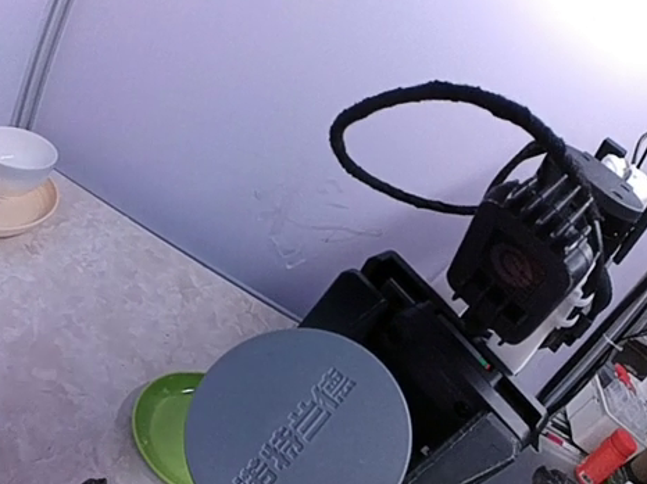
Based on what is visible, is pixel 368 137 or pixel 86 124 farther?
pixel 86 124

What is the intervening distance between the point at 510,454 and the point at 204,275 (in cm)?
56.5

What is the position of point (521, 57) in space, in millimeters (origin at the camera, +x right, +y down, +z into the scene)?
(260, -245, 582)

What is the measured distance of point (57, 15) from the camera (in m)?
0.660

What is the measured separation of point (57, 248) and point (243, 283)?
313 millimetres

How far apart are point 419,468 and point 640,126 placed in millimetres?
641

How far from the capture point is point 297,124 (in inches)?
26.64

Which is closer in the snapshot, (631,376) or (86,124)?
(86,124)

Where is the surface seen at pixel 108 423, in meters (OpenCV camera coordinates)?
(-0.193, 0.162, 0.391)

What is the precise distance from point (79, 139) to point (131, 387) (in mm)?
500

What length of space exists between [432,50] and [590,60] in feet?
0.715

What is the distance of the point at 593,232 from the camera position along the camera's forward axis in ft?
0.436

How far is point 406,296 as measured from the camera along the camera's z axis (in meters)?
0.199

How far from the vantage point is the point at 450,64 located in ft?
1.991

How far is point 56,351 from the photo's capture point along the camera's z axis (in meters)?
0.423

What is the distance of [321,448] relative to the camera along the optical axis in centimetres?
10.0

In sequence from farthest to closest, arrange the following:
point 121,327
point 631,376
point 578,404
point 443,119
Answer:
point 631,376
point 578,404
point 443,119
point 121,327

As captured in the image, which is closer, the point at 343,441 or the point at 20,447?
the point at 343,441

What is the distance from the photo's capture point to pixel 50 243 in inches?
21.36

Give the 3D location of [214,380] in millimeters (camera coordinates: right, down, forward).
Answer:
(-25, 32, 108)

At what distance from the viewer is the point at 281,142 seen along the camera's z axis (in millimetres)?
690

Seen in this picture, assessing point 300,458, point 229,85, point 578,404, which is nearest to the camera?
point 300,458

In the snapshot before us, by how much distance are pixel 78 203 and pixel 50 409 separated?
1.184ft
